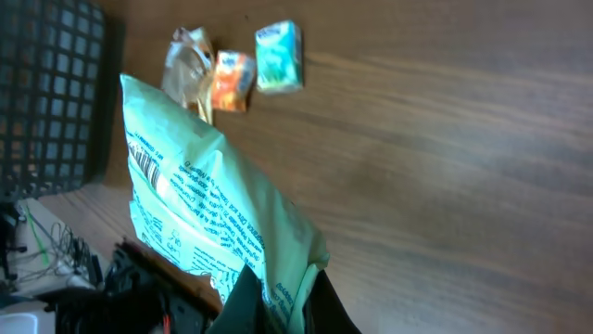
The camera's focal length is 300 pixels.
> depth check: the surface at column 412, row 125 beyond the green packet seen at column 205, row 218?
yes
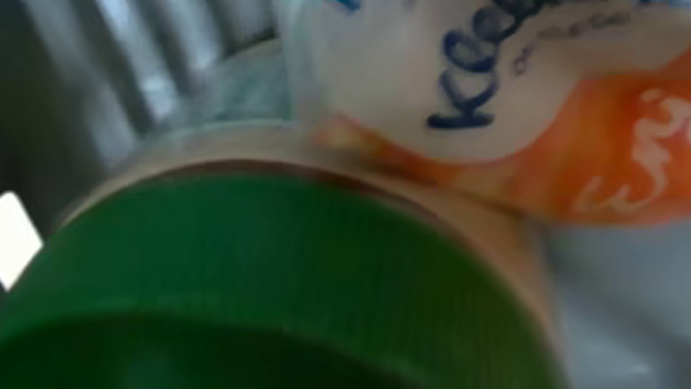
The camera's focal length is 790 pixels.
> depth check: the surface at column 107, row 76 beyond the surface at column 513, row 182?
yes
